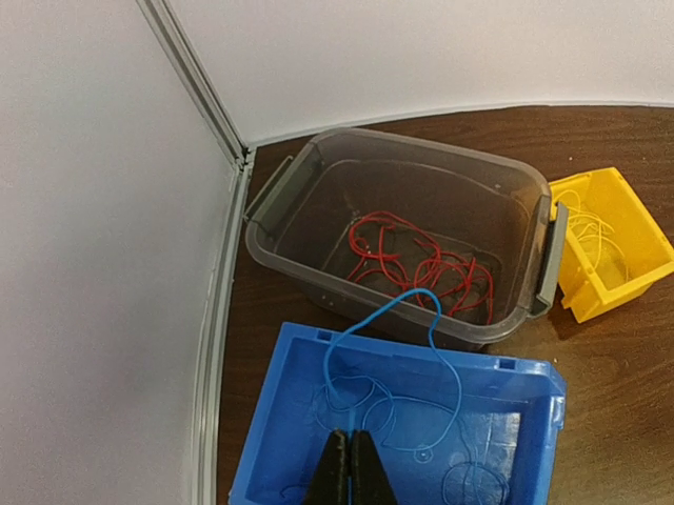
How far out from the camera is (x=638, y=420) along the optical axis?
9.97 inches

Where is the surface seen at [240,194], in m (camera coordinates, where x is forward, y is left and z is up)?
(0.552, 0.172, 0.113)

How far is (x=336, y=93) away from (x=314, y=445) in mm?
509

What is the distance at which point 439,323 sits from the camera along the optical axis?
232 mm

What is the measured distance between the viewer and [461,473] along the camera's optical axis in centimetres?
27.8

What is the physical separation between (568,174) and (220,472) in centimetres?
58.2

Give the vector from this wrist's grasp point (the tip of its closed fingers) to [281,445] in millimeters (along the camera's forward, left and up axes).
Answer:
(167, 54, -95)

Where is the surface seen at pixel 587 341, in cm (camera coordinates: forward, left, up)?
(31.2, -25.6, -8.3)

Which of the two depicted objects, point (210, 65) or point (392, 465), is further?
point (210, 65)

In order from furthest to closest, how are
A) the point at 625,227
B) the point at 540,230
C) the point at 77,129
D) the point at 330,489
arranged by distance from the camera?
the point at 625,227, the point at 77,129, the point at 540,230, the point at 330,489

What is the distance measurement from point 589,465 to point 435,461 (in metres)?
0.16

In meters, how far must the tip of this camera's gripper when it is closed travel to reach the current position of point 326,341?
0.17

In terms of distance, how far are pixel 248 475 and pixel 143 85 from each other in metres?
0.46

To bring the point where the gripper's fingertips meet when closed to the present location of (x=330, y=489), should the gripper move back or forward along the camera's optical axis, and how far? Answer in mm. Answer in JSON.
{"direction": "back", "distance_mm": 30}

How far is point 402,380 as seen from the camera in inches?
11.94

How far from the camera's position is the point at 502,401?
296 millimetres

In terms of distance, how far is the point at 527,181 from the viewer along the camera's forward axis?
0.922ft

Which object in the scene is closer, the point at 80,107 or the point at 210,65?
the point at 80,107

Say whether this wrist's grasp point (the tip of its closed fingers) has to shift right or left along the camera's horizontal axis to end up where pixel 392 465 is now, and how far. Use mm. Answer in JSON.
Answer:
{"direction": "right", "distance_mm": 42}

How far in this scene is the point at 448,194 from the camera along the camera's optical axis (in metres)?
0.35

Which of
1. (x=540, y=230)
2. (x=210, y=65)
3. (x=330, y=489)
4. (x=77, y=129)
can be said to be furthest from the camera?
(x=210, y=65)

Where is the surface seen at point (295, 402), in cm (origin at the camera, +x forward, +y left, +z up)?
(28.3, 4.3, -11.8)

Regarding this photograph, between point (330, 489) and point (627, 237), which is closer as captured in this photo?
point (330, 489)

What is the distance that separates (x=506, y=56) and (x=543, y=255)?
412mm

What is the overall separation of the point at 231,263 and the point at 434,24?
45.5cm

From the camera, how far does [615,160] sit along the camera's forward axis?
1.373 ft

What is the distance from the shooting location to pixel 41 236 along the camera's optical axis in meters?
0.23
